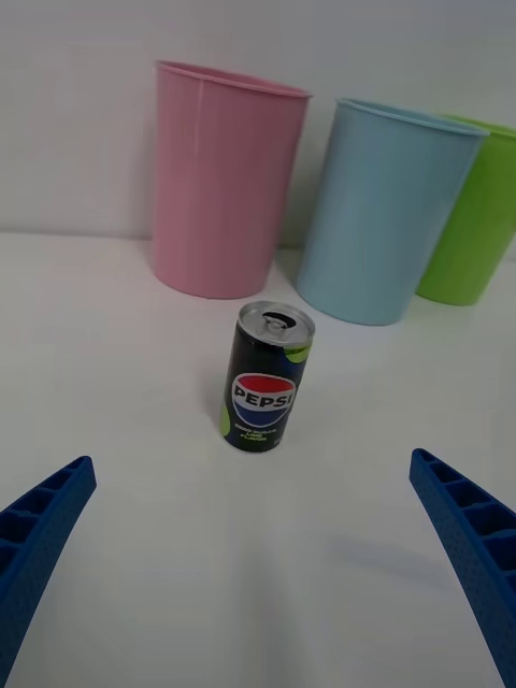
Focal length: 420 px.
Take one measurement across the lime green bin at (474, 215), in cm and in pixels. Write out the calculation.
Real size ≈ 26.3 cm
Opposite edges: (458, 305), (490, 124)
Apparent size = √((490 - 458)² + (305 - 124)²) = 184 px
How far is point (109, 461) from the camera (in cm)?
28.9
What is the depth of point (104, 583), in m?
0.222
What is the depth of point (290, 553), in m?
0.253
